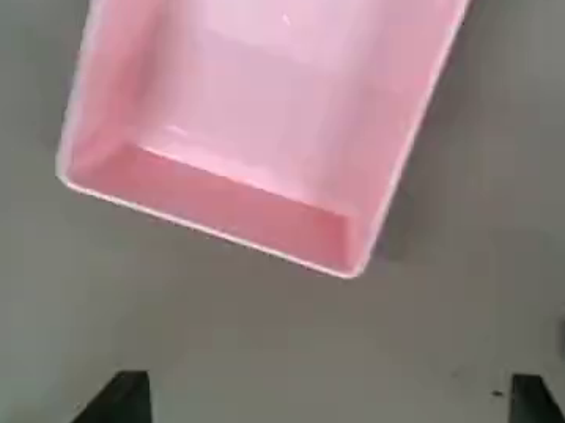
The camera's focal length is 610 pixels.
Work out how far the spot at pixel (361, 252) is from the camera's viewpoint.
(a) 476 mm (b) 304 mm
a
In this picture, how far from the camera is the spot at pixel (172, 18)?
(a) 522 mm (b) 175 mm (c) 101 mm (d) 302 mm
a
I'd like to know the distance between the spot at pixel (398, 142) and the spot at pixel (144, 378).
(a) 175 mm (b) 351 mm (c) 705 mm (d) 87 mm
b
Find the depth of the spot at pixel (255, 310).
(a) 609 mm (b) 148 mm (c) 1233 mm (d) 301 mm
a
